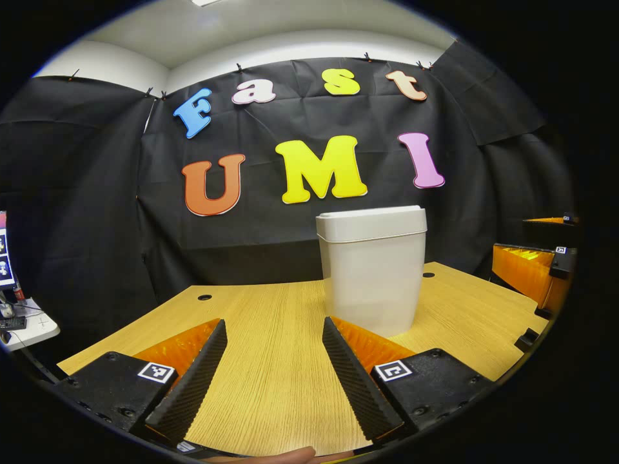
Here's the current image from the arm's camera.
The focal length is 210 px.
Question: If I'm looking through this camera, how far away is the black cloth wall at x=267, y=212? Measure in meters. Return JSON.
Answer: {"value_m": 0.787}

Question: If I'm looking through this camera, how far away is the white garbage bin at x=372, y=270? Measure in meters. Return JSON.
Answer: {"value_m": 0.310}

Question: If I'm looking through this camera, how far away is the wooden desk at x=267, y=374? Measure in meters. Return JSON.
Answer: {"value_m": 0.245}

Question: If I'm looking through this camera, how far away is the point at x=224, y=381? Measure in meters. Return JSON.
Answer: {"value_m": 0.215}

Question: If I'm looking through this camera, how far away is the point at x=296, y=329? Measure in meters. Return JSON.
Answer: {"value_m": 0.399}

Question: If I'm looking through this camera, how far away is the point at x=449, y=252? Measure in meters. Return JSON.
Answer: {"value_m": 0.798}

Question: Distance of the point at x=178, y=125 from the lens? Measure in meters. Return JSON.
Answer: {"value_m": 0.745}

